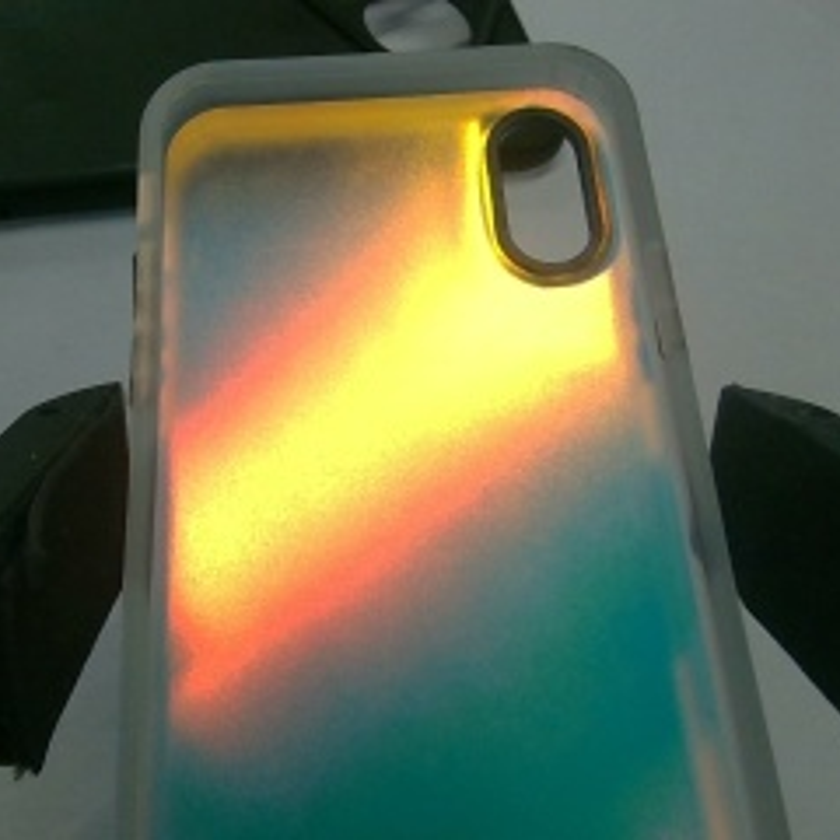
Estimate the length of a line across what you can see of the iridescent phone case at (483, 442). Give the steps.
Real span ≈ 6.5 cm
Edge pixels: (131, 442), (701, 442)
Apparent span = 701 − 131 = 570 px
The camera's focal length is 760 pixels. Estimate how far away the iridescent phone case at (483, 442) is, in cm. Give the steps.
Depth = focal length × real span / apparent span = 760 × 6.5 / 570 = 8.7 cm
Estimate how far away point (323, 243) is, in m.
0.094
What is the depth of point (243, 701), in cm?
7.9
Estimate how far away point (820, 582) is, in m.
0.080
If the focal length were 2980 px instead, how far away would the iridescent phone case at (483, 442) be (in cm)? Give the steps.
Depth = focal length × real span / apparent span = 2980 × 6.5 / 570 = 34.0 cm
